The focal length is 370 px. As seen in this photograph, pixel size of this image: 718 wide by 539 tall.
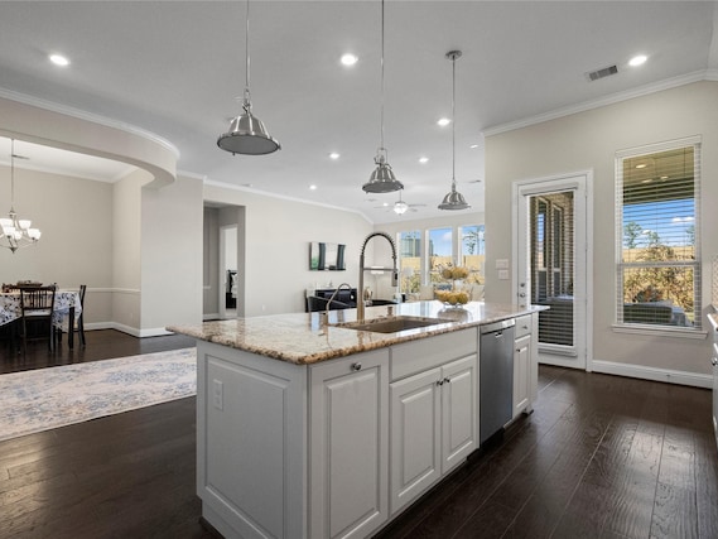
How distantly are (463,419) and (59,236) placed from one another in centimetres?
803

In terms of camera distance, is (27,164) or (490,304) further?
(27,164)

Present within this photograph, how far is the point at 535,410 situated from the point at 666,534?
4.88 feet

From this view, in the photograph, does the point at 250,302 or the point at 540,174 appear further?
the point at 250,302

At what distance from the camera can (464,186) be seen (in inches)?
322

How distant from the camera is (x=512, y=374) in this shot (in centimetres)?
271

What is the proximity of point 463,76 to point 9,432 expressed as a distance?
15.7 ft

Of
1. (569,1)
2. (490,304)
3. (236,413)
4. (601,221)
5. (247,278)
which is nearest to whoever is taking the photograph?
(236,413)

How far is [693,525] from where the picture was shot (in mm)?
1766

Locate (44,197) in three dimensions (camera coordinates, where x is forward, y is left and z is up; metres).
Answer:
(6.68, 5.87, 1.34)

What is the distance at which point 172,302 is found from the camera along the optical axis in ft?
22.1

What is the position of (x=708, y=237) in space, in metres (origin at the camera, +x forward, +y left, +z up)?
(3.72, -3.34, 0.30)

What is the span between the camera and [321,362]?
50.4 inches

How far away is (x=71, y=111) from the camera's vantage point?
4.15 metres

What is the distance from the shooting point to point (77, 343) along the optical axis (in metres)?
5.79

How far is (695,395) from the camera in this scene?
11.7ft

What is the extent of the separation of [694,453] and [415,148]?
4626mm

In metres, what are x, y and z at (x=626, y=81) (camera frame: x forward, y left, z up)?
(3.89, -2.70, 1.90)

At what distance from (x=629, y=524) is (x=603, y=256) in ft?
10.6

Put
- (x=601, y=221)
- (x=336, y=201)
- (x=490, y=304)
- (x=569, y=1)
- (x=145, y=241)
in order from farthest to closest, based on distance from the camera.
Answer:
(x=336, y=201), (x=145, y=241), (x=601, y=221), (x=490, y=304), (x=569, y=1)

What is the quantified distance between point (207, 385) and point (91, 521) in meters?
0.85

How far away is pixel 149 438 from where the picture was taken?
254 cm

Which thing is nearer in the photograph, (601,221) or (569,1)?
(569,1)
